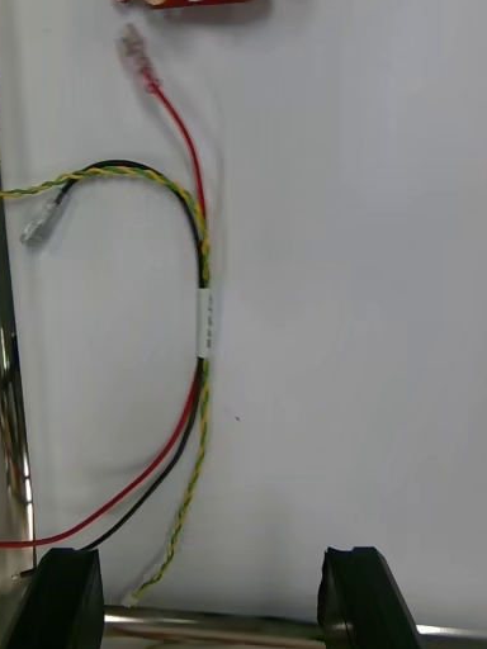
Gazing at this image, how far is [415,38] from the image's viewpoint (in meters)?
0.14

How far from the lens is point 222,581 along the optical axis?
7.31 inches

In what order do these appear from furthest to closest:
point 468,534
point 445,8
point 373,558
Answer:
point 468,534, point 445,8, point 373,558

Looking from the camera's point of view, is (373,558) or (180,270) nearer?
(373,558)

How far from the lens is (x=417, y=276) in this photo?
158 millimetres

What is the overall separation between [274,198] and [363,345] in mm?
55

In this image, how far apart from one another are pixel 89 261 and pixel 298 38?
9.5 centimetres

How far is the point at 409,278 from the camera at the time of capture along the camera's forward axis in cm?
15.9

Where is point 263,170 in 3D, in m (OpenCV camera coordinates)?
(0.006, -0.048, 0.155)

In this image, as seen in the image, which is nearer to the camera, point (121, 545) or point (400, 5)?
point (400, 5)

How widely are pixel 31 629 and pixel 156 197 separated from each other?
122 mm

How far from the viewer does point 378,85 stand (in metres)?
0.15

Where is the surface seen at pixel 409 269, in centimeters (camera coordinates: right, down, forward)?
(5.1, -1.7, 15.8)

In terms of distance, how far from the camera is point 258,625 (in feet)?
0.61

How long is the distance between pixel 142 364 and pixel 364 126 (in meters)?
0.10

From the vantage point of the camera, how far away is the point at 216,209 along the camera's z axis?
15.9cm

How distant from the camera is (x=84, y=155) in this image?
15.9 cm

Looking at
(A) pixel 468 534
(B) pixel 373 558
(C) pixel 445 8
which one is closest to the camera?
(B) pixel 373 558

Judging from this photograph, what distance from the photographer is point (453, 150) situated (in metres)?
0.15

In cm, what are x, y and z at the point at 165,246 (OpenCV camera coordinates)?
(-2.6, -2.6, 16.3)

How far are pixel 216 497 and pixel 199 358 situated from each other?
5.2cm

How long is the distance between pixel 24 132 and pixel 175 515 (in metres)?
0.14

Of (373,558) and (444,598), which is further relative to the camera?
(444,598)
